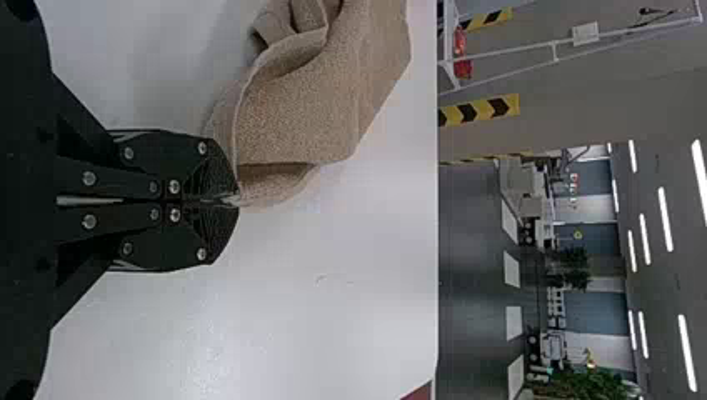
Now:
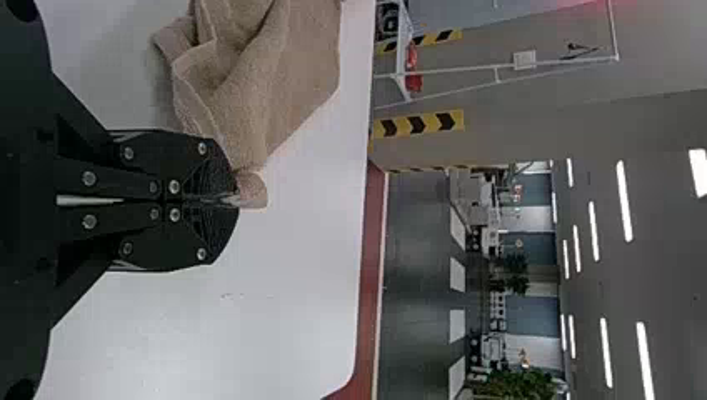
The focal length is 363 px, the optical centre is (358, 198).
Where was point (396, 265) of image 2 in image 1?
[448, 260]
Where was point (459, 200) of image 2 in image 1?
[509, 192]
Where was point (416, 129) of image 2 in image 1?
[466, 117]
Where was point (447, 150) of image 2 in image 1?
[501, 138]
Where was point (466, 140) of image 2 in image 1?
[522, 126]
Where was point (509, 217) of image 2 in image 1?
[565, 208]
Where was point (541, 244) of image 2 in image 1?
[601, 235]
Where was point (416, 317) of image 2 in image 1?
[471, 313]
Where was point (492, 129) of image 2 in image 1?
[551, 111]
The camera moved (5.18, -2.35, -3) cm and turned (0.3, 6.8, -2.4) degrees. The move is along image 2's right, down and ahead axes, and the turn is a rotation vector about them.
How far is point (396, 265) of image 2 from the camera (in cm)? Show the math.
Same point in image 1: (448, 260)
Lens distortion: small
With the camera's turn undone = (448, 260) rotated by (-0.3, -6.8, 2.4) degrees = (401, 263)
Parallax in x = 401 - 396 = 5 px, too small to triangulate
Depth by eye: about 352.5 cm
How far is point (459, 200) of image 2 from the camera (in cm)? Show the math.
Same point in image 1: (509, 192)
Lens distortion: small
With the camera's turn undone = (509, 192) rotated by (-0.3, -6.8, 2.4) degrees = (461, 199)
Parallax in x = 461 - 459 = 2 px, too small to triangulate
Depth by eye: about 708.8 cm
